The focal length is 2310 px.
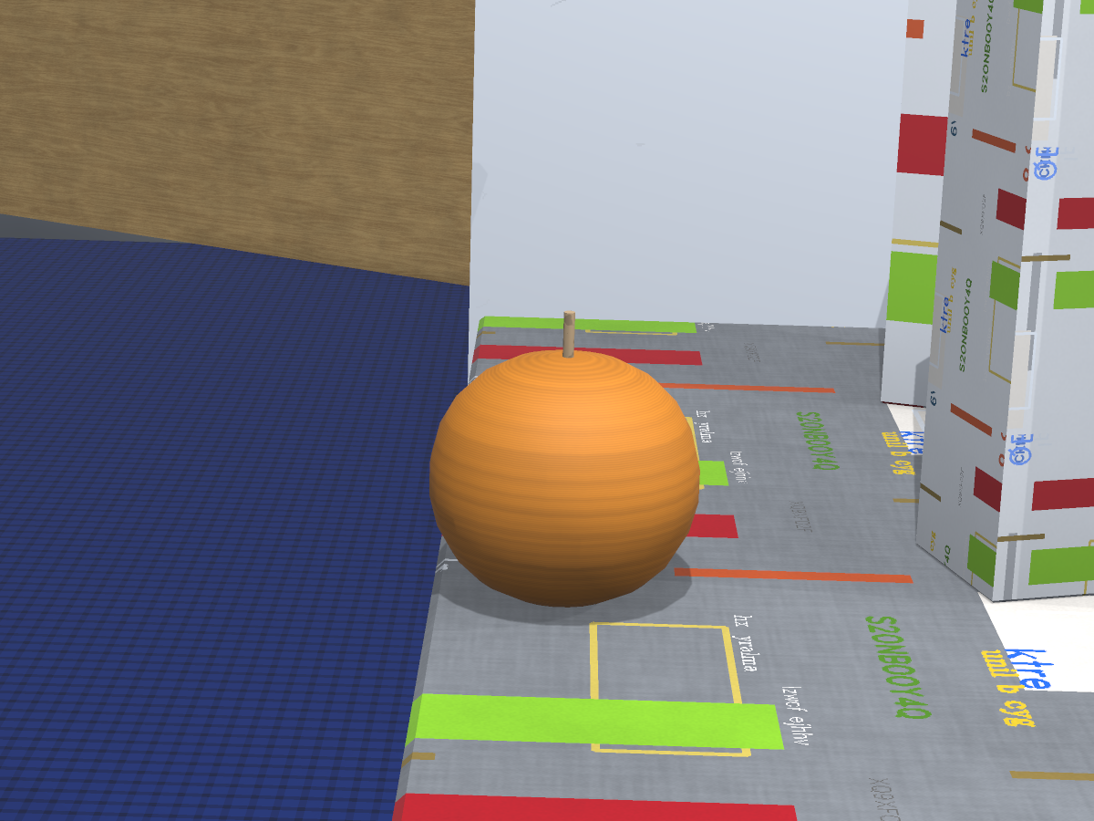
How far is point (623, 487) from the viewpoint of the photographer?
492 mm

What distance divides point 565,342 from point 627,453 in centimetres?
3.2

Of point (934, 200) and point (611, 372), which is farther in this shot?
point (934, 200)

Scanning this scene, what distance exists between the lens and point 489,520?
1.627 feet

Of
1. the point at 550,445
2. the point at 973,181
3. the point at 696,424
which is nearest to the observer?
the point at 550,445

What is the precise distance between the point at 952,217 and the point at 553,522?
126 mm

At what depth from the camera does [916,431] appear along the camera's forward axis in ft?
2.186

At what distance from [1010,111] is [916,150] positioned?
16.3 centimetres

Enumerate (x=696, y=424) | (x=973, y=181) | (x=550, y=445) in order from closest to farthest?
(x=550, y=445), (x=973, y=181), (x=696, y=424)

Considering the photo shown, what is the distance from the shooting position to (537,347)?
75.0 cm

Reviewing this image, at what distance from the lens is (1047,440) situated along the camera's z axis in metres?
0.522

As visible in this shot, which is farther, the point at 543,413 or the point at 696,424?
the point at 696,424

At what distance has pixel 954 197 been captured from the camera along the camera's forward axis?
1.765 ft

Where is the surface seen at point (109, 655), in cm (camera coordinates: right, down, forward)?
(-51.6, 28.9, 272.5)

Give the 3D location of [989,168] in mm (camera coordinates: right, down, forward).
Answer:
(100, -55, 520)

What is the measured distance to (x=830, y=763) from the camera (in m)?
0.443

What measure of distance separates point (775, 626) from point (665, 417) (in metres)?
0.053

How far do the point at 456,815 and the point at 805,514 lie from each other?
0.198 meters

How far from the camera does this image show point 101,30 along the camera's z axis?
5012mm

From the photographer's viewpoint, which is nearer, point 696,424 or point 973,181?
point 973,181

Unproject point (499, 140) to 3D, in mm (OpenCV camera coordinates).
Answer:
(-19, -109, 936)

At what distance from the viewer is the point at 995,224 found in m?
0.519

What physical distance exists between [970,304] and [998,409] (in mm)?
27
